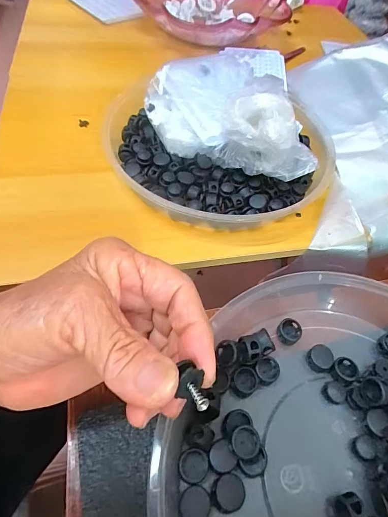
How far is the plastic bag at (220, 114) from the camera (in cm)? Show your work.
Opposite edges: (147, 116), (299, 117)
Actual span ≈ 15.4 cm
Span in pixels = √((299 - 147)² + (117 - 116)²) = 152 px
Focal length ≈ 350 px
Distance from the camera = focal length × actual span / span in pixels = 350 × 15.4 / 152 = 35.5 cm
